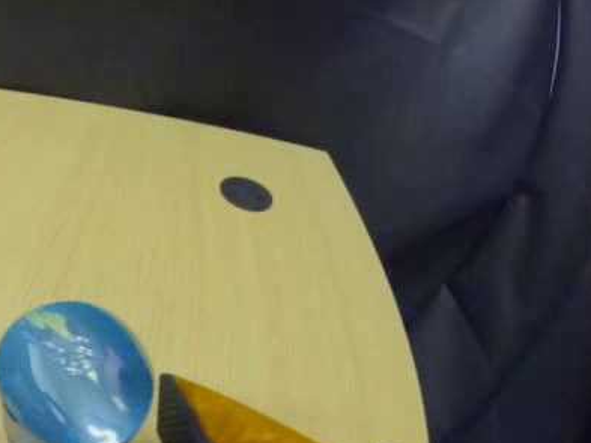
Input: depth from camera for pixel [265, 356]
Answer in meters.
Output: Roughly 0.336 meters.
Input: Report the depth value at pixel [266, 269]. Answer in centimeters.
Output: 41.2 centimeters.
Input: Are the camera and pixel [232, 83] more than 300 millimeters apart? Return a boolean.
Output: True
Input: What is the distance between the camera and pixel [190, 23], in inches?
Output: It's about 21.0 inches away.
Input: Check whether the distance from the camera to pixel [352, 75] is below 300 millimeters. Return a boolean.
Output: False
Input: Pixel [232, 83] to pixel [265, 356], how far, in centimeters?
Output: Just about 40.3 centimeters.
